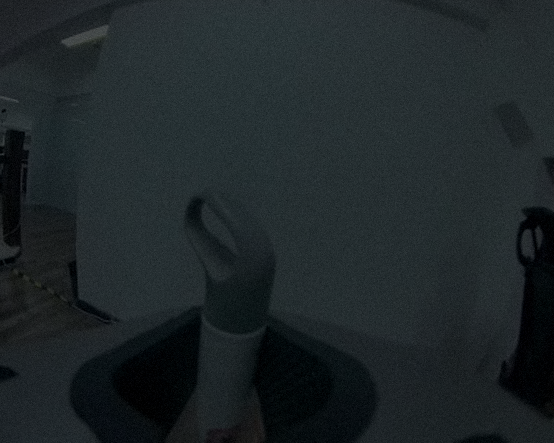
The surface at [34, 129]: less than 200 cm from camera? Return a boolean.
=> false
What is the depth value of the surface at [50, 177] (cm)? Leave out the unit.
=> 294.5
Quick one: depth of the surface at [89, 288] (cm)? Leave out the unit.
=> 110.0
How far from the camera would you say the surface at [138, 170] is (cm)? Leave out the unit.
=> 96.6
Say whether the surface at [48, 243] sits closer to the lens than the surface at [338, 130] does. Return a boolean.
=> false
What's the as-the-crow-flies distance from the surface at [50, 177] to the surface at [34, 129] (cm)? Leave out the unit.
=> 104.8
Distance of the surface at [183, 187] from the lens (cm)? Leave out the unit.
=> 97.0
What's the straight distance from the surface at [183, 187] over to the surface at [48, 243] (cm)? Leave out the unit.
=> 236.5
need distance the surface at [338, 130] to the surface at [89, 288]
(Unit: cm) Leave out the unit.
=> 170.8
